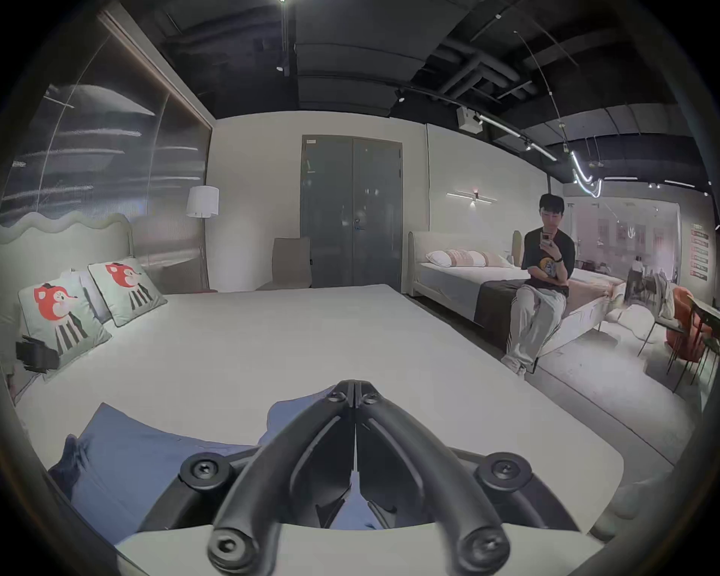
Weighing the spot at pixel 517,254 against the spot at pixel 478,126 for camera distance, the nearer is the spot at pixel 478,126.
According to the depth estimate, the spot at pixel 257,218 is 8.3 ft from the camera.
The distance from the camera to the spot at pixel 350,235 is 9.4 ft.
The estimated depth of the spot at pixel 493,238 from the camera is 10.8 ft.
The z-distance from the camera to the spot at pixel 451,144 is 9.3 ft.
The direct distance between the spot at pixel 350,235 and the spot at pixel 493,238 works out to 8.4 ft.
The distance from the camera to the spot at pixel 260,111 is 7.1 ft.
